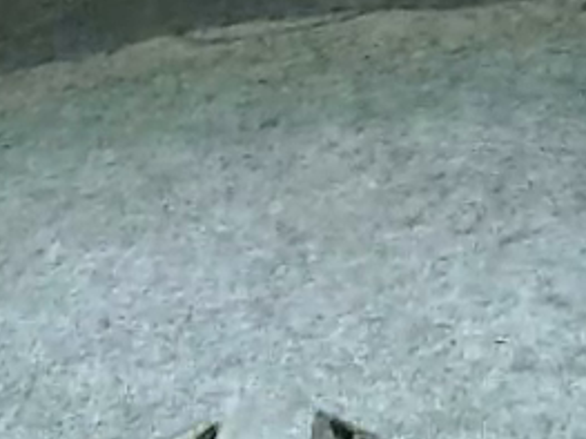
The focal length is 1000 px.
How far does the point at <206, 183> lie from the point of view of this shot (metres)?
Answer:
0.333 metres
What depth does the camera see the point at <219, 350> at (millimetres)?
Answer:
275 millimetres
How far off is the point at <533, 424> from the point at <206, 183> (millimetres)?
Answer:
144 millimetres
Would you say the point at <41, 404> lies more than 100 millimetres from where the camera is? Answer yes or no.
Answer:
yes
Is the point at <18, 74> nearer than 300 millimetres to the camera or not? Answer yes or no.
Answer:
no
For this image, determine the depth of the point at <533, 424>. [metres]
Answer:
0.234 metres
